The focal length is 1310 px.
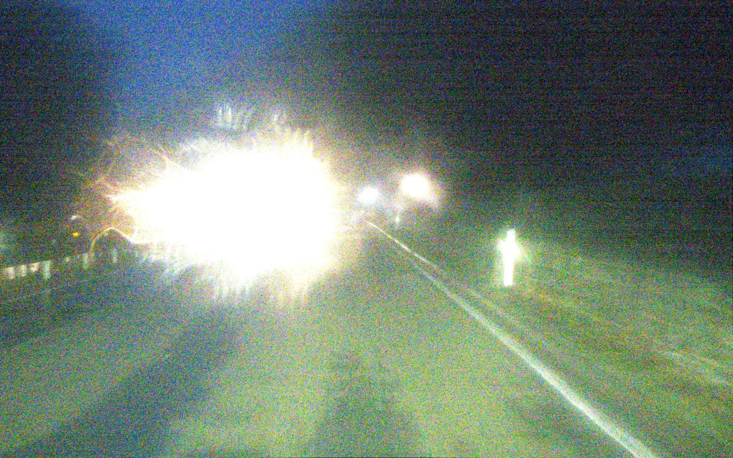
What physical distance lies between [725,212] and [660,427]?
9.39ft

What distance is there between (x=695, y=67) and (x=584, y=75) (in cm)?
1016

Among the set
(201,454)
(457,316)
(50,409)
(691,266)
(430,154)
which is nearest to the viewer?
(201,454)

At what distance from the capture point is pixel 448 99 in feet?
197

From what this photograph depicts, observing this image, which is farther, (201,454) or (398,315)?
(398,315)

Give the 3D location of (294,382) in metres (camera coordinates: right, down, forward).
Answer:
(-0.60, 1.34, 11.21)

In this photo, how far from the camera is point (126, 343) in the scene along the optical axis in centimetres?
1401

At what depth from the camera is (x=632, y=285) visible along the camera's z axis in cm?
1394

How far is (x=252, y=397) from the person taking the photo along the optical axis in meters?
10.3

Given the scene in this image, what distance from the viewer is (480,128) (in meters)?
60.2

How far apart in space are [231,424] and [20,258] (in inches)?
544

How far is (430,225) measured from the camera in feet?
198

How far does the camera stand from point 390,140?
198ft

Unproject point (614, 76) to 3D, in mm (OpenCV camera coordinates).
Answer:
(5197, -3060, 27188)

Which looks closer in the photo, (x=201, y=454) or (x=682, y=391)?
(x=201, y=454)

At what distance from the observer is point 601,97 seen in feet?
106

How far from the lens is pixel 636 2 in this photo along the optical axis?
2359cm

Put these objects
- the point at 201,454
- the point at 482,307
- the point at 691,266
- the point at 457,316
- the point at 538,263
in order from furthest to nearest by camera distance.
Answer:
the point at 538,263
the point at 482,307
the point at 457,316
the point at 691,266
the point at 201,454

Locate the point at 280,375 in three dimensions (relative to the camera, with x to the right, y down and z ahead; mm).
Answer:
(-743, 1337, 11616)

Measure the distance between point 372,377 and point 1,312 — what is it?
11525mm

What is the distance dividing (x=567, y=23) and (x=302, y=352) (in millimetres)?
20753

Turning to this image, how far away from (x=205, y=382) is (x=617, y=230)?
652 cm

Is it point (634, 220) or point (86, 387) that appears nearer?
point (86, 387)
